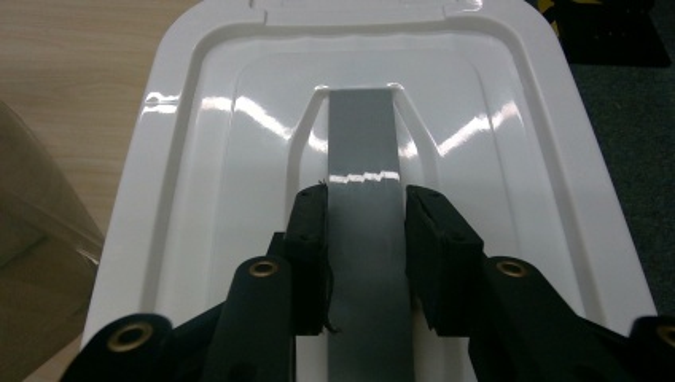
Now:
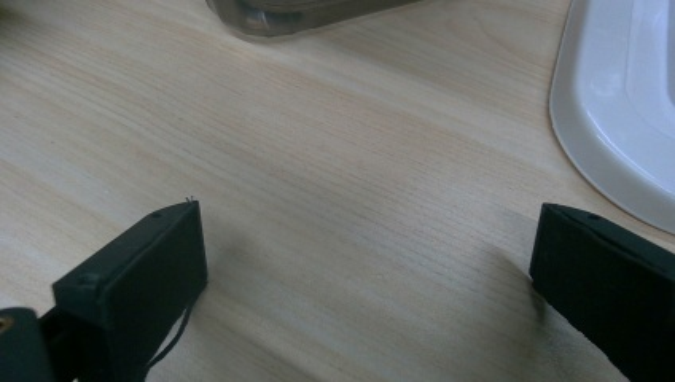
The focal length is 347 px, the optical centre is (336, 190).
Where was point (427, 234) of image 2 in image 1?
out of view
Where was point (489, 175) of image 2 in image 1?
out of view
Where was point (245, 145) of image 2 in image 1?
out of view
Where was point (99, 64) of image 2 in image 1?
out of view
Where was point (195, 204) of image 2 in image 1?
on the gripper
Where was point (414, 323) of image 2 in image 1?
out of view
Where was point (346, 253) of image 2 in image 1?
out of view
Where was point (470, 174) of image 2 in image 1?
out of view
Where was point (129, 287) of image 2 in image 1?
on the gripper
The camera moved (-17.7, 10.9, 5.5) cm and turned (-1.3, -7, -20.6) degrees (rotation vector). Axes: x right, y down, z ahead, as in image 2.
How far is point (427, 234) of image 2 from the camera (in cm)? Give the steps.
Match in image 1: out of view, so can't triangulate
Depth ~ 10.4 cm
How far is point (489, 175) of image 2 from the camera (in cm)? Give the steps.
Match in image 1: out of view, so can't triangulate
Depth ~ 11.4 cm
